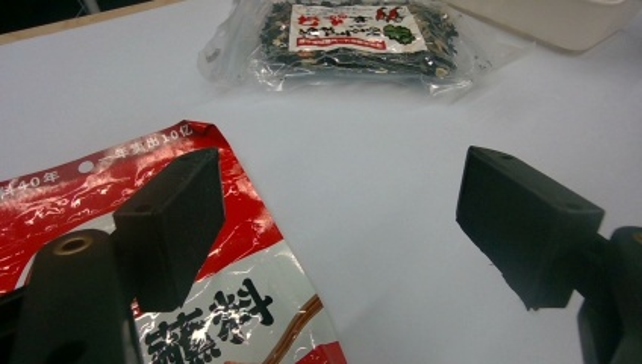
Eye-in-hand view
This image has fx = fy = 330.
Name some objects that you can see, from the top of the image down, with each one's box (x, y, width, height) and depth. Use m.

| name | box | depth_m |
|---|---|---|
| clear plastic food bag | [198, 0, 312, 94] | 0.289 |
| red seasoning packet | [0, 121, 347, 243] | 0.153 |

